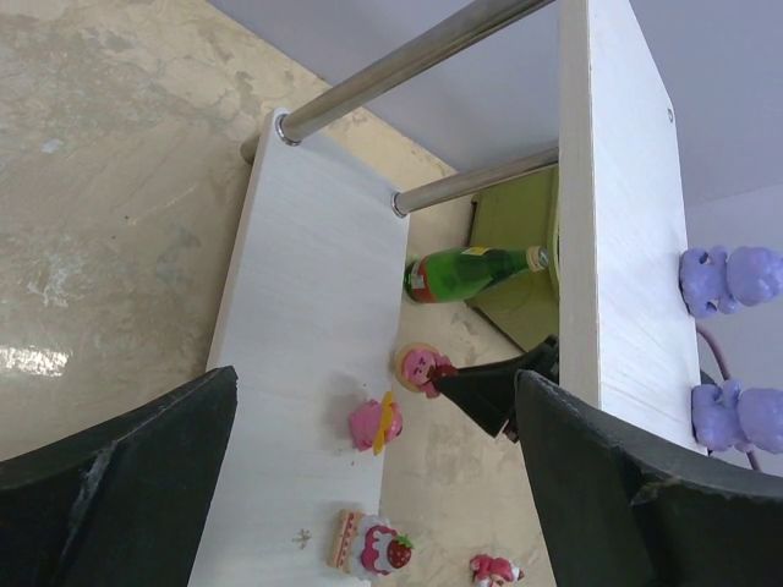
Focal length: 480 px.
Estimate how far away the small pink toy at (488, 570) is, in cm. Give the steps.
Physical size ≈ 6.6 cm
Opposite edges: (472, 570), (520, 570)
Apparent size = 520 - 472 = 48 px
Depth = focal length · physical size / apparent size = 480 · 6.6 / 48 = 66.0 cm
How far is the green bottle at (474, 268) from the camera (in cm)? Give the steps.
Physical size ≈ 5.8 cm
Opposite edges: (472, 247), (478, 293)
Apparent size = √((478 - 472)² + (293 - 247)²) = 46 px
Depth = focal length · physical size / apparent size = 480 · 5.8 / 46 = 60.5 cm
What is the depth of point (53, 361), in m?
0.336
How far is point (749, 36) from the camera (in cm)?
50.6
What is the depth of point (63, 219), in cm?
35.2
